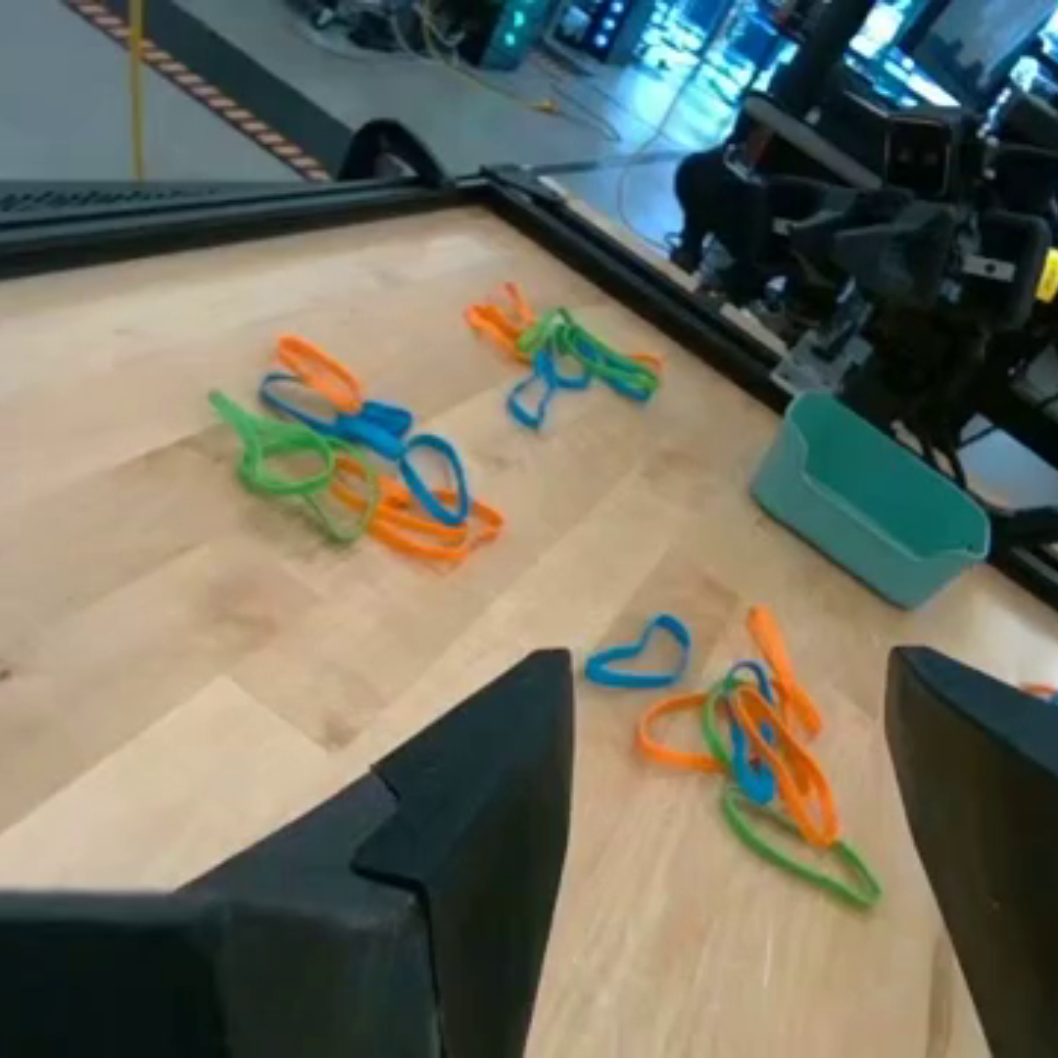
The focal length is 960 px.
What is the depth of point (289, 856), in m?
0.061
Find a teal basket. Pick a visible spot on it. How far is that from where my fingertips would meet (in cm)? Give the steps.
Where the fingertips would meet: pixel (728, 705), depth ≈ 11.0 cm
Teal basket: pixel (830, 504), depth ≈ 59.6 cm
Forward = object depth - fingertip depth = 59.6 - 11.0 = 48.6 cm
Right of the fingertips ≈ 10.9 cm
Down from the fingertips ≈ -4.1 cm
Straight-line distance = √(forward² + right² + down²) = √(48.6² + 10.9² + (-4.1)²) = 50.0 cm
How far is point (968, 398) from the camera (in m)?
1.083
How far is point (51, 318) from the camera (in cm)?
40.4
